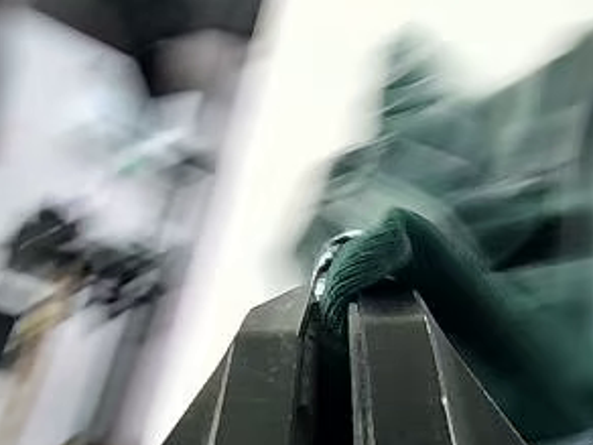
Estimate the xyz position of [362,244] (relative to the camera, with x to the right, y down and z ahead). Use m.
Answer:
(0.009, 0.003, 0.085)

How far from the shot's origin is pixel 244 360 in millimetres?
69

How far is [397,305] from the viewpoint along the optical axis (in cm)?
7.7

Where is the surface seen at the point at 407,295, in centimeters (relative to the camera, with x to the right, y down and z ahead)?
(1.4, 1.0, 7.9)

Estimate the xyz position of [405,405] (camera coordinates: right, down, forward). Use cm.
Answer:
(1.1, 1.9, 6.2)

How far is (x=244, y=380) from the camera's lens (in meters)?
0.066

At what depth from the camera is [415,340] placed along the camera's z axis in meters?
0.070

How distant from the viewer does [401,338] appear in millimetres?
70

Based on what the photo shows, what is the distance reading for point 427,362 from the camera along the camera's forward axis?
2.63 inches

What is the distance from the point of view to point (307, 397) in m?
0.065

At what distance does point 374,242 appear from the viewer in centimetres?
8.6

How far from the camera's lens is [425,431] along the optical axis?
0.059 meters
